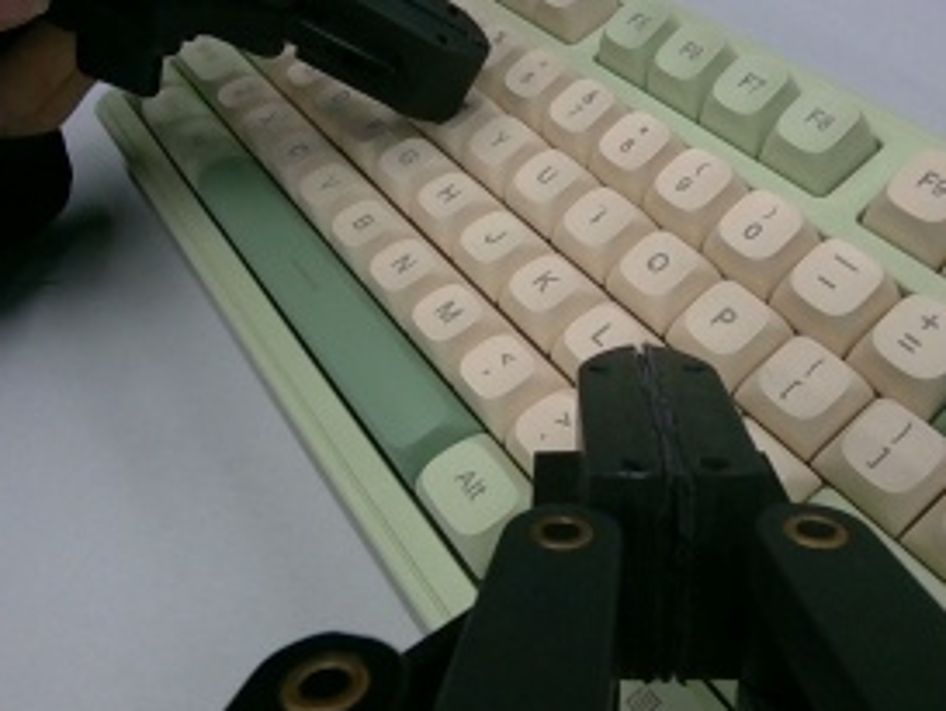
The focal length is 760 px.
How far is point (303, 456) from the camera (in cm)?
18.0
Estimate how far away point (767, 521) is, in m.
0.066
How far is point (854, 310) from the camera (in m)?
0.135
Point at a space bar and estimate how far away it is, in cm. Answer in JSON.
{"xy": [414, 417], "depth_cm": 14.7}
